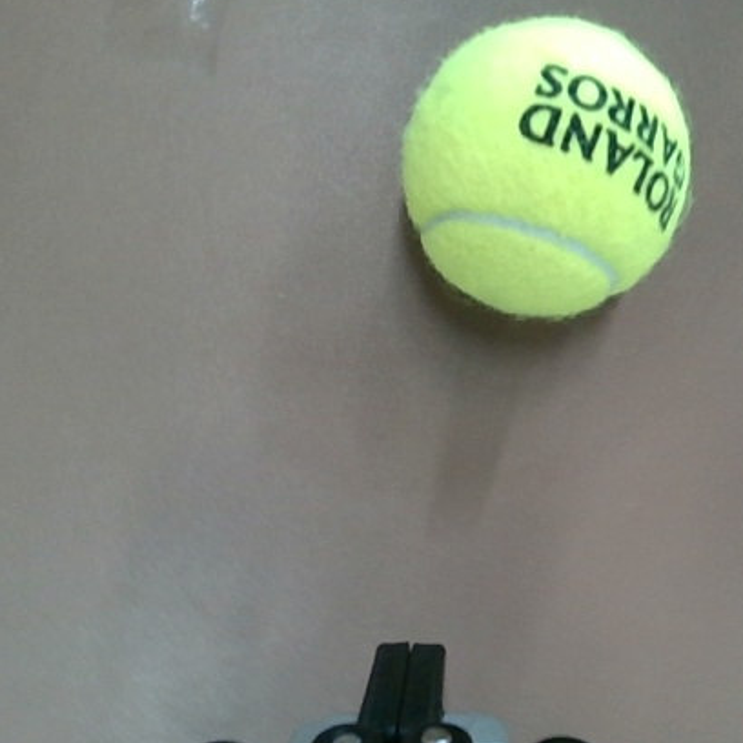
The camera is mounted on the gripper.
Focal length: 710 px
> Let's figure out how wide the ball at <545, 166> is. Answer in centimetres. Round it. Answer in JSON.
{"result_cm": 7}
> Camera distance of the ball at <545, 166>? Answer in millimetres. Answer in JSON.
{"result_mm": 143}
